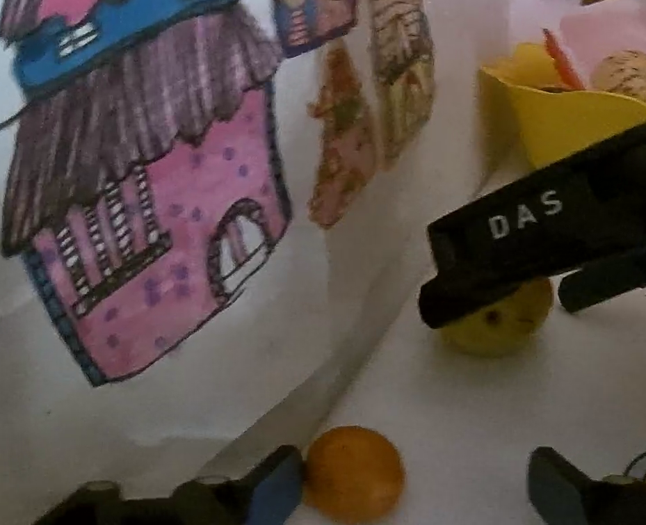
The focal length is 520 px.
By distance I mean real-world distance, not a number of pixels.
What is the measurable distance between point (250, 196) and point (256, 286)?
2.4cm

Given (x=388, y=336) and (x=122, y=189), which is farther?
(x=388, y=336)

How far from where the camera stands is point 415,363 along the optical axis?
0.221 m

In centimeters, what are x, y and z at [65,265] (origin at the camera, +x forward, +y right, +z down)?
(9.1, -5.0, -0.1)

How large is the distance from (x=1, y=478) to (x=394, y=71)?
0.626ft

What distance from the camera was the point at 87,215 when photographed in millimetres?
93

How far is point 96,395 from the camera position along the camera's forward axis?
0.099 meters

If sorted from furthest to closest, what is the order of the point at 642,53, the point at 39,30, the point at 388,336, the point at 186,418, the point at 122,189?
the point at 642,53 > the point at 388,336 > the point at 186,418 > the point at 122,189 > the point at 39,30

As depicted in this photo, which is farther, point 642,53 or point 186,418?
point 642,53

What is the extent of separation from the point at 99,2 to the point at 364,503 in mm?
149

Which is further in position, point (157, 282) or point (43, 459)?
point (157, 282)

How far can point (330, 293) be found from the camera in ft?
0.553

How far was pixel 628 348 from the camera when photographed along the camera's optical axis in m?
0.208

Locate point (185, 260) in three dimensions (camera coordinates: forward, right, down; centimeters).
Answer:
(11.6, -3.2, -0.1)

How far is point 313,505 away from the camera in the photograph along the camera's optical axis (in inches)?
5.95

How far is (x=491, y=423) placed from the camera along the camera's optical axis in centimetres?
18.4

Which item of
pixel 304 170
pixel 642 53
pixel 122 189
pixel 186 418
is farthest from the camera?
pixel 642 53

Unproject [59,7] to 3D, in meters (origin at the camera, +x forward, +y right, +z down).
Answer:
(0.076, -0.049, -0.046)

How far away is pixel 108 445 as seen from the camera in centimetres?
10.1

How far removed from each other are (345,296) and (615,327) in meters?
0.143

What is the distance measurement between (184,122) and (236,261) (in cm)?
3.9

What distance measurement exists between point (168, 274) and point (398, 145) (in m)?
0.132

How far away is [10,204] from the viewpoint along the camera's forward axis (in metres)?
0.079
